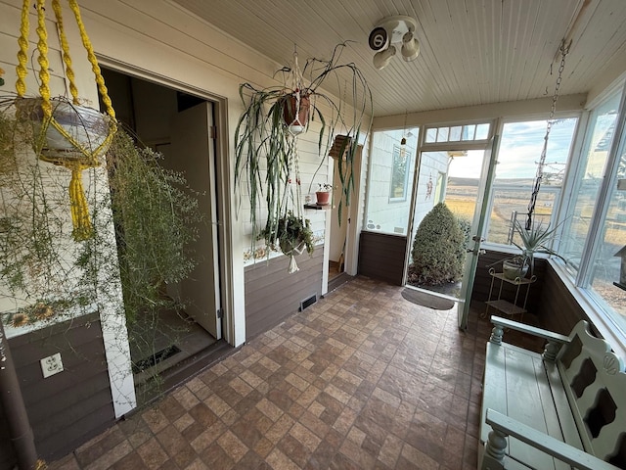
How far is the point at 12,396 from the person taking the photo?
3.64ft

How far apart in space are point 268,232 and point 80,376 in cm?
144

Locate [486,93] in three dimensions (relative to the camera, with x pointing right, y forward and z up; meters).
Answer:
(1.82, 2.62, 1.48)

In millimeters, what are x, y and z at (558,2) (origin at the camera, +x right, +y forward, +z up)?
(1262, 1285, 1192)

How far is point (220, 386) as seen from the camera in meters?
1.88

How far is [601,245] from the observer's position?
180 centimetres

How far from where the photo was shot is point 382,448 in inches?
57.8

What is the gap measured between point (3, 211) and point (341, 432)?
79.9 inches

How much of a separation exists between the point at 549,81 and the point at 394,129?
1646mm

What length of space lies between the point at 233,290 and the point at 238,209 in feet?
2.30

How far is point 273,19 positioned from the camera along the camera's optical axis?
1.56 metres

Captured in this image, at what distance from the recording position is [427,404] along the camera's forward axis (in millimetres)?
1766

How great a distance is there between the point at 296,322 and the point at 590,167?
10.5 feet

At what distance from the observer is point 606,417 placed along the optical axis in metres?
1.19

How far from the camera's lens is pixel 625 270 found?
111 centimetres

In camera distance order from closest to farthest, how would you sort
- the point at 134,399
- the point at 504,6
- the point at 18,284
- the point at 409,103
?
the point at 18,284
the point at 504,6
the point at 134,399
the point at 409,103

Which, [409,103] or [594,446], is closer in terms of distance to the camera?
[594,446]

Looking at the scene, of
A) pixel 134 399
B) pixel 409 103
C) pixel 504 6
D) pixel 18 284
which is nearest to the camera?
pixel 18 284

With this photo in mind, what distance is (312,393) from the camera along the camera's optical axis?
1.83 m

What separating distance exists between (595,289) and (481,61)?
6.23ft

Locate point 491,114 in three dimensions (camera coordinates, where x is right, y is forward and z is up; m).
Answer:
(2.08, 2.93, 1.41)

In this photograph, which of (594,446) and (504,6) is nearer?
(594,446)

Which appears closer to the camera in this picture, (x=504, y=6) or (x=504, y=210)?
(x=504, y=6)
